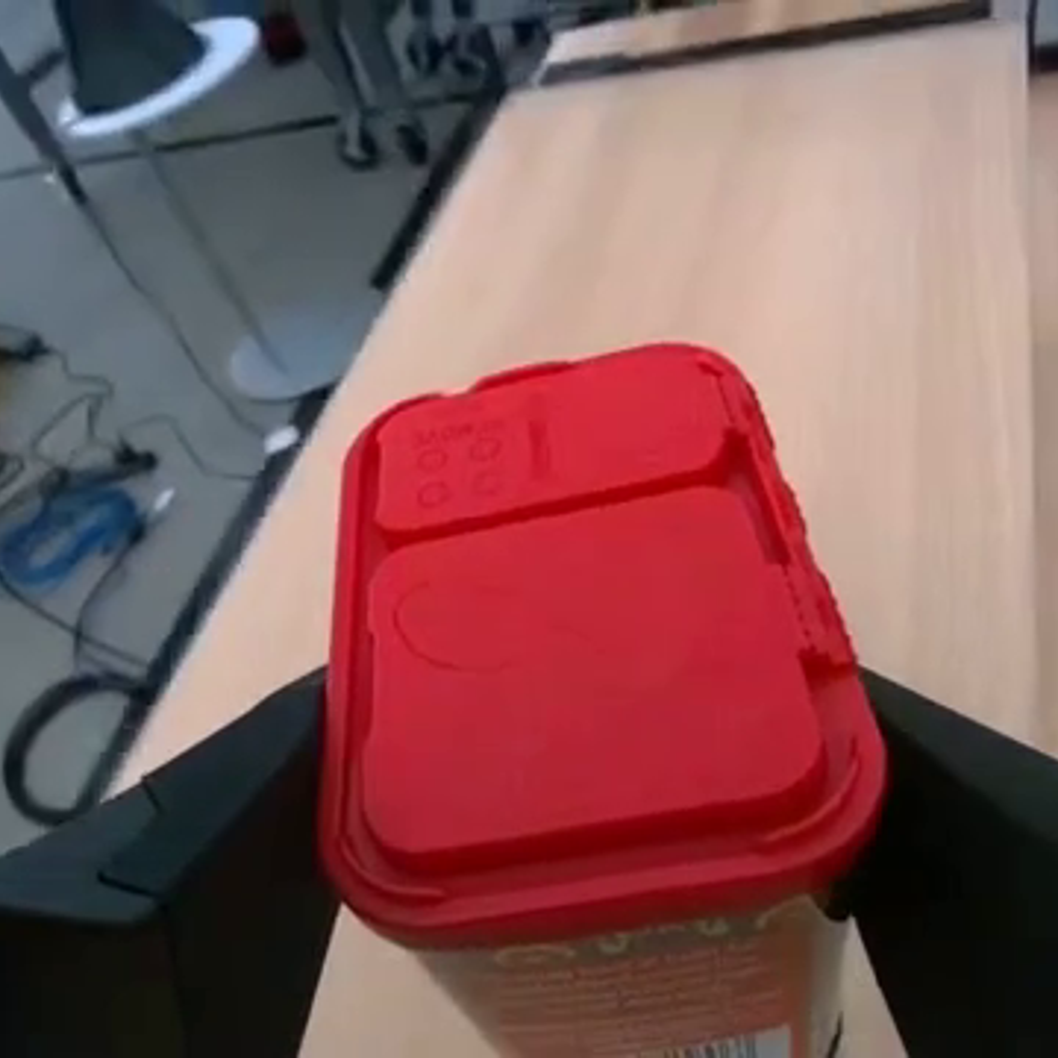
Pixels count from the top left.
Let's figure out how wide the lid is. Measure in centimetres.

About 4.8 centimetres, judging by the image.

